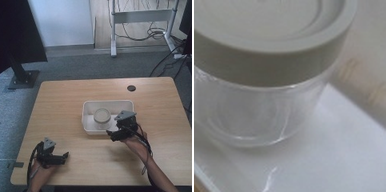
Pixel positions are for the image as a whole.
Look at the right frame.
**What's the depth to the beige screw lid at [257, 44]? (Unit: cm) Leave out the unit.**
11.2

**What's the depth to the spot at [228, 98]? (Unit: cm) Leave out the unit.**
13.6

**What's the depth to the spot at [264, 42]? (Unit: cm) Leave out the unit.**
11.3

